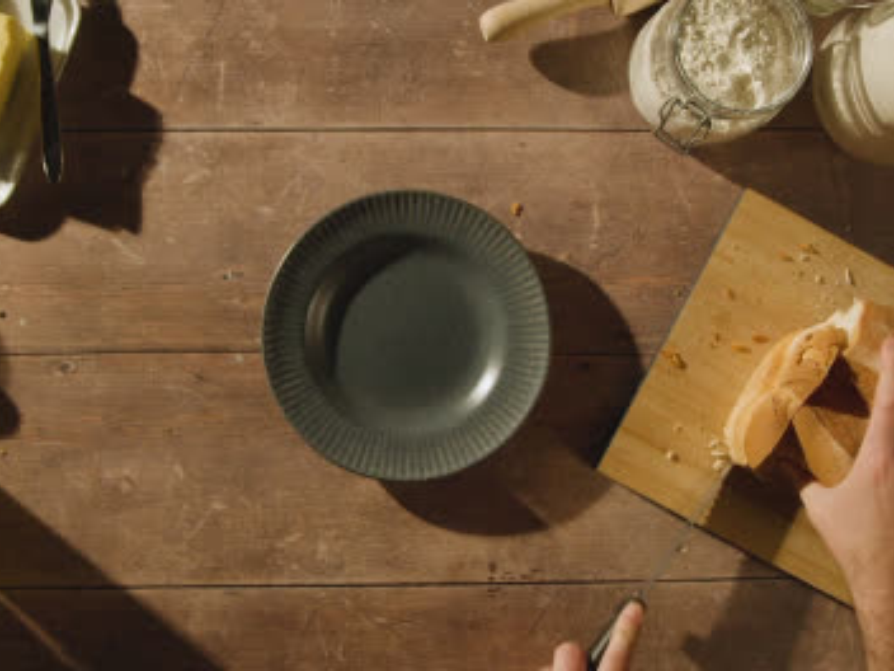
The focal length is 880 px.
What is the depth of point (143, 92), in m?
0.705
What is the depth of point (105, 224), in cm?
70.3
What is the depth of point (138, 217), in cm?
70.3
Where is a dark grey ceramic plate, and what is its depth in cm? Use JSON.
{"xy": [407, 336], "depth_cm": 66.8}
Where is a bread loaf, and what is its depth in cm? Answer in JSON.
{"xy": [849, 413], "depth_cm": 63.9}
